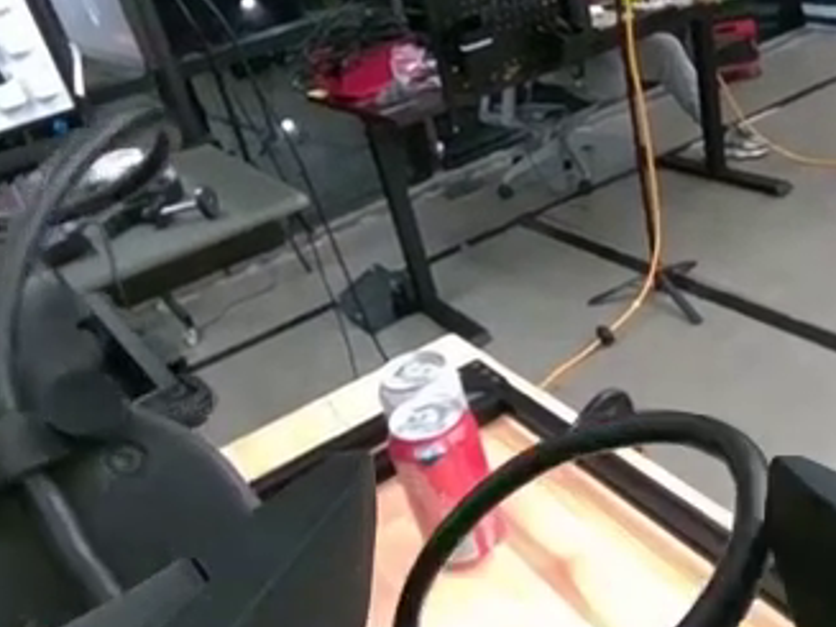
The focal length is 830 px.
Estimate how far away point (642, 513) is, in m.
0.64
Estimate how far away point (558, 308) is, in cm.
282.6
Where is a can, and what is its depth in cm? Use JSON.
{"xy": [438, 456], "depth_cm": 58.0}
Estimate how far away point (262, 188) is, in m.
1.13
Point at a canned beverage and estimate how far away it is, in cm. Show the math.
Location: (415, 372)
Edges: (380, 390), (457, 371)
Size in pixels = sqrt((457 - 380)^2 + (390 - 371)^2) = 79 px
Real size ≈ 6.2 cm
Distance = focal length * real size / size in pixels = 830 * 6.2 / 79 = 65.1 cm
